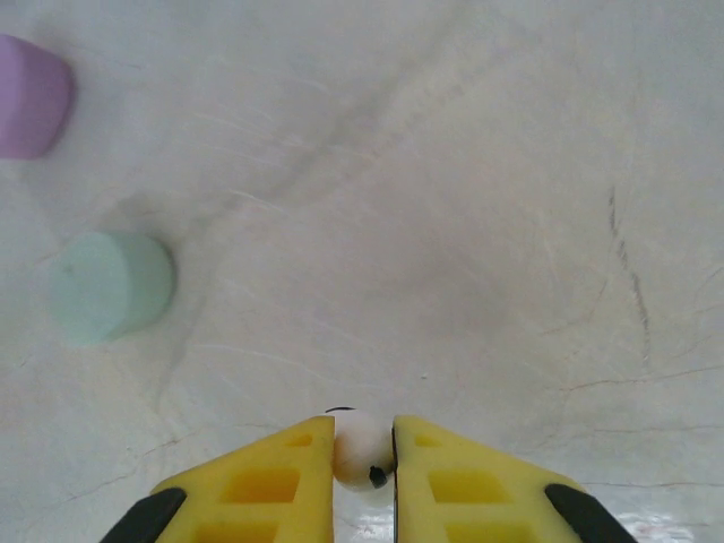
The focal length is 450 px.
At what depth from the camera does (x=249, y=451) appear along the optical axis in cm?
7.4

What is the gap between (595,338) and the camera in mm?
114

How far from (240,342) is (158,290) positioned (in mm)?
40

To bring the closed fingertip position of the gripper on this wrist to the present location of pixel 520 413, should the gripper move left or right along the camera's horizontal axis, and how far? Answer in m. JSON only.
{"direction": "right", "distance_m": 0.045}

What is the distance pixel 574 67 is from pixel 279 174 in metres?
0.10

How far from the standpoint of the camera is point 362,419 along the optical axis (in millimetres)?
95

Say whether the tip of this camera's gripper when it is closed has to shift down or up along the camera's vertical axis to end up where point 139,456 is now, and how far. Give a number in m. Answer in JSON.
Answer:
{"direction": "down", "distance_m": 0.051}

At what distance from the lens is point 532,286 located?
0.12 meters

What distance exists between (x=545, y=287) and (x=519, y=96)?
5.2 centimetres

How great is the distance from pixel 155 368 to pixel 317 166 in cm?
11.9

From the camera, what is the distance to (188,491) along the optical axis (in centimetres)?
6.3

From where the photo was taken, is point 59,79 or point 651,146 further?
point 59,79

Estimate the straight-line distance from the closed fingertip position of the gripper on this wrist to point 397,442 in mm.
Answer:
17

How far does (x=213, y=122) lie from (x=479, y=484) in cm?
15.4

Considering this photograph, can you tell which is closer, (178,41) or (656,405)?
(656,405)

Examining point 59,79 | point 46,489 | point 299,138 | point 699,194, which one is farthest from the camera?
point 46,489

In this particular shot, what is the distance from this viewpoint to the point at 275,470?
0.07 m

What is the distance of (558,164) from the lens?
115 millimetres

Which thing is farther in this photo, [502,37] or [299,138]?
[299,138]

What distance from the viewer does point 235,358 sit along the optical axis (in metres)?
0.17

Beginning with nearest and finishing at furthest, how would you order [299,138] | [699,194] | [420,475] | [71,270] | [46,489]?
[420,475] < [699,194] < [299,138] < [71,270] < [46,489]

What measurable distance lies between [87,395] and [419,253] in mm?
192

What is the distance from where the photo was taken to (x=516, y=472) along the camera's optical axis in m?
0.07

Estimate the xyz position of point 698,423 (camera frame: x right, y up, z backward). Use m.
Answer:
(0.081, -0.036, -0.105)

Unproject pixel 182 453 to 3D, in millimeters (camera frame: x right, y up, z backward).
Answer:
(-76, -79, -193)

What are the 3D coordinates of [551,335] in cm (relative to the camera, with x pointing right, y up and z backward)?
(5.2, -1.7, -11.9)

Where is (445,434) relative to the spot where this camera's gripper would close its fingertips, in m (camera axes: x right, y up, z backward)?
(0.015, 0.006, 0.012)
